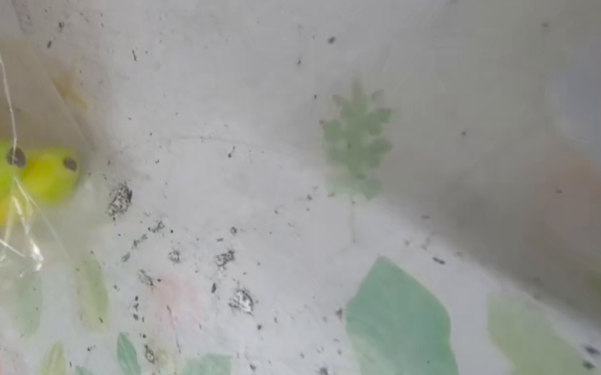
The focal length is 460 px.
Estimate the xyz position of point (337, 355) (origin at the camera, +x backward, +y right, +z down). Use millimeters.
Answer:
(-166, 10, 53)

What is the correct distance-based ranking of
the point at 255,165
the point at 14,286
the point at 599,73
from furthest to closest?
1. the point at 14,286
2. the point at 255,165
3. the point at 599,73

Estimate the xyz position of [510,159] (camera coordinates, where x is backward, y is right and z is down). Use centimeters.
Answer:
(-14.3, 5.4, -0.7)

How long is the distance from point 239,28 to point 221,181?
54 millimetres

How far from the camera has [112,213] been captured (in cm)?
19.8

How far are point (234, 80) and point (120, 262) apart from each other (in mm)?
95

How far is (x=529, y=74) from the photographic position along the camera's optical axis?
0.458ft

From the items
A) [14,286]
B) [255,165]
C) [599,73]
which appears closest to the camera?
[599,73]

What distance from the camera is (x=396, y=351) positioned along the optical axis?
15.9cm

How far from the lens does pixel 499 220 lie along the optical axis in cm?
14.5

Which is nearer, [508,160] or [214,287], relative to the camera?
[508,160]

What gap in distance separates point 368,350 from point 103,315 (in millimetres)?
123

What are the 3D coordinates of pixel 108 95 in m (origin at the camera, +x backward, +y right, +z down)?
(-0.193, -0.086, -0.039)

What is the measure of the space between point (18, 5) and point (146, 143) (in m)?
0.11

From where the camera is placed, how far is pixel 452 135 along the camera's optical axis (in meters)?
0.15

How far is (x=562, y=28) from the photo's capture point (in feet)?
0.45

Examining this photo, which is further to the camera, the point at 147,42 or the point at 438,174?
the point at 147,42

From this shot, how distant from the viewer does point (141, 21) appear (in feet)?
0.60

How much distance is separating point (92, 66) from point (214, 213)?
0.289 feet

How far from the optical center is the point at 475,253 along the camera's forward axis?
0.15 meters

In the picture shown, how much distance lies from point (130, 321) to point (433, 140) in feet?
0.47

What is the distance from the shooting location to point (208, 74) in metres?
0.17

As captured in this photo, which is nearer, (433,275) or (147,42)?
(433,275)
